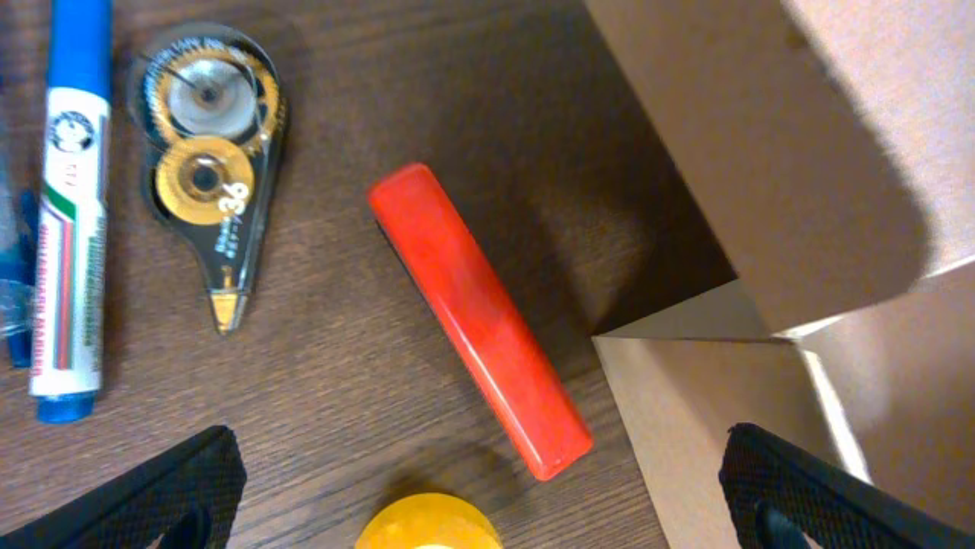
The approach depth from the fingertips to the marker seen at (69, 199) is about 7.5 cm.
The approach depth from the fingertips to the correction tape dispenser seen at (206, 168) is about 8.8 cm.
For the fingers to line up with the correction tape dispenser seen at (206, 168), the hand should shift 9.1 cm left.
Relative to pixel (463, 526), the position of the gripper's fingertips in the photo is higher.
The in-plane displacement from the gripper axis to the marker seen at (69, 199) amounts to 12.9 cm left and 2.7 cm up.
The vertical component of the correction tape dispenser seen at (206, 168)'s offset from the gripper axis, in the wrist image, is 3.3 cm up.
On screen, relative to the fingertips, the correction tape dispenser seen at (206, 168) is higher.
